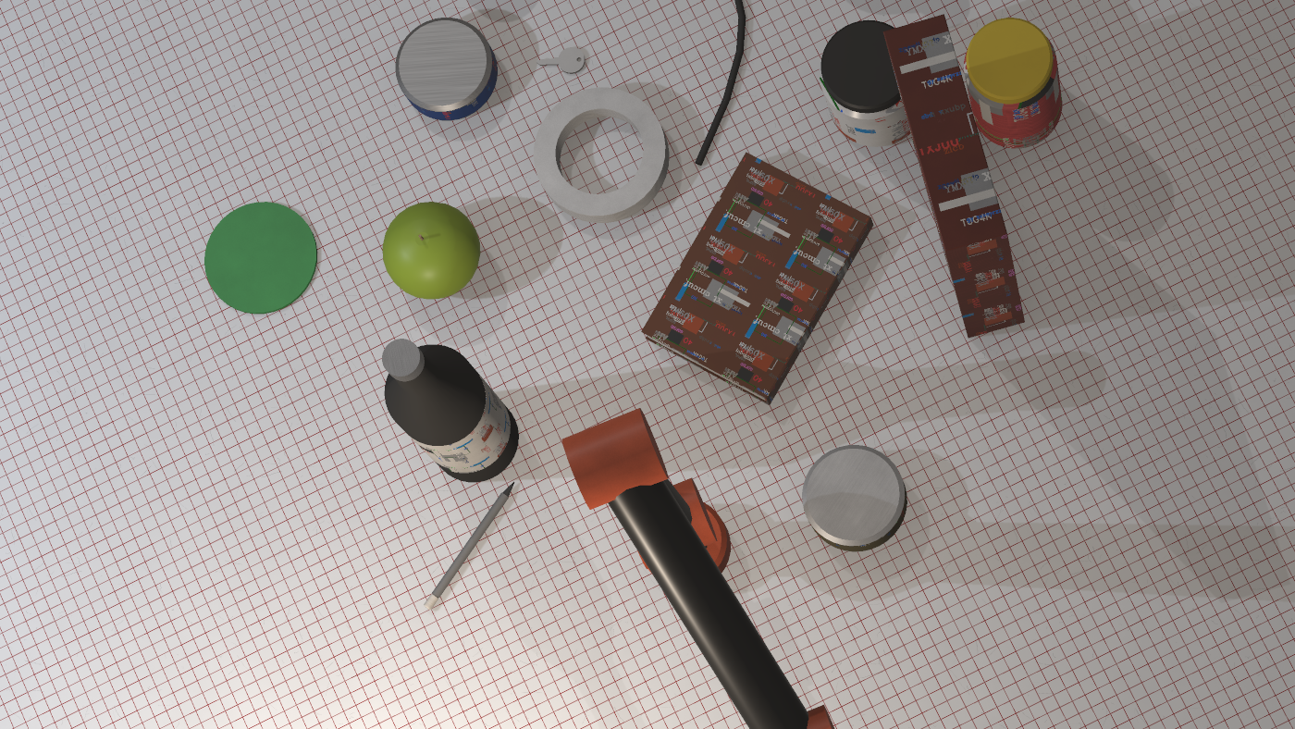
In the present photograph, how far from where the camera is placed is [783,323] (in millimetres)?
3120

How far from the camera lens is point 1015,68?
119.07 inches

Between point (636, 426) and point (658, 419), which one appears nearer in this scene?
point (636, 426)

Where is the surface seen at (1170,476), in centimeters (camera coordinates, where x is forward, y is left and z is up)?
(306.9, -43.1, -9.3)

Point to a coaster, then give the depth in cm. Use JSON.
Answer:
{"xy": [261, 257], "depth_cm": 322.3}

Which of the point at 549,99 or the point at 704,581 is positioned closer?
the point at 704,581

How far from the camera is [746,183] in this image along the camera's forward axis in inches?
124.10

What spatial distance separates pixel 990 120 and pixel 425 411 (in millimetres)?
536

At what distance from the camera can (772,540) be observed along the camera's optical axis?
10.187ft

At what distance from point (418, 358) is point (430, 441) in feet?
0.461

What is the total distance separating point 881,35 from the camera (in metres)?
3.080

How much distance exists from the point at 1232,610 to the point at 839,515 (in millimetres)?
329

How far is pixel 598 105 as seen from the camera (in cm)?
318.9

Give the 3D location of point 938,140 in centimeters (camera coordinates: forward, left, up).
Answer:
(286.6, -22.4, 17.3)

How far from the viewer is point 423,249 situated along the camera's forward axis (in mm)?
3127

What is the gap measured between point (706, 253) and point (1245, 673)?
0.569 metres

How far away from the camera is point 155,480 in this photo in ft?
10.483
